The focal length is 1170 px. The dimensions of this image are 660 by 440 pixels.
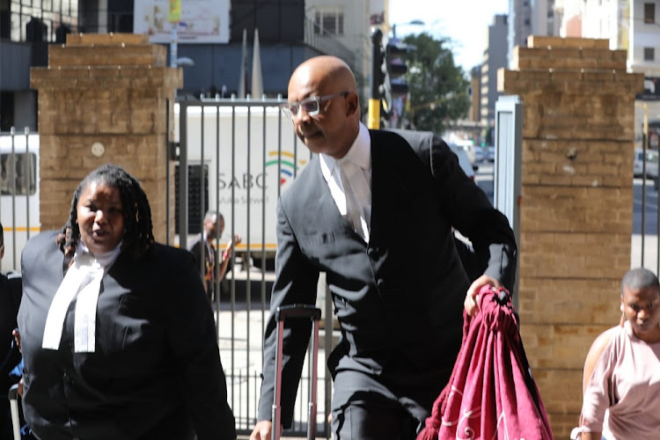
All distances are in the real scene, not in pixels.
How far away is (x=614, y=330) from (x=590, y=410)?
453mm

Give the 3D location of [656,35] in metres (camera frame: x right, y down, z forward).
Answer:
(21.06, -11.88, 75.56)

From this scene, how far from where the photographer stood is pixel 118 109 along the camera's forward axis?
7789 mm

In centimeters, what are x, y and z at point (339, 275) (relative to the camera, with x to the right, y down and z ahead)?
(3, 18, 378)

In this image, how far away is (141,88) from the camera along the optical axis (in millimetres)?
7758

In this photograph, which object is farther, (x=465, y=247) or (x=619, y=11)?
(x=619, y=11)

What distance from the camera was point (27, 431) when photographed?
15.4 feet

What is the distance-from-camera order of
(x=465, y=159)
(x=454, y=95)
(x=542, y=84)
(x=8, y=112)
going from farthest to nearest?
(x=454, y=95)
(x=8, y=112)
(x=465, y=159)
(x=542, y=84)

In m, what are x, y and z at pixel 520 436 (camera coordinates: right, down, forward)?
(0.52, 0.59, 3.19)

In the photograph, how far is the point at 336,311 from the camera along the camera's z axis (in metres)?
3.88

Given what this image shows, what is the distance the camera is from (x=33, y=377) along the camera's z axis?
4.03 metres

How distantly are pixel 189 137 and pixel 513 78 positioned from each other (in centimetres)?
969

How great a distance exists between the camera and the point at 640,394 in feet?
17.7

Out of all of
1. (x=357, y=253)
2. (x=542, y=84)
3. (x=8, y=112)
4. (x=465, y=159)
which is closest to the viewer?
(x=357, y=253)

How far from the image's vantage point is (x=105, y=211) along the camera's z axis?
4.02 meters

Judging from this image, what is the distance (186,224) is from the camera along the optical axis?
300 inches

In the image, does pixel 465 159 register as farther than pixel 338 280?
Yes

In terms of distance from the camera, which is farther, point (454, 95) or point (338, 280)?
point (454, 95)

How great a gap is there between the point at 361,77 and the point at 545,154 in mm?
53191

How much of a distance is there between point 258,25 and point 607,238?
36.0 metres

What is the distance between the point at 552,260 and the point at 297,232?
4152 mm

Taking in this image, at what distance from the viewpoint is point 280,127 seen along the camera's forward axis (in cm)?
718

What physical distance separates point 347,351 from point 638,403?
2114 mm
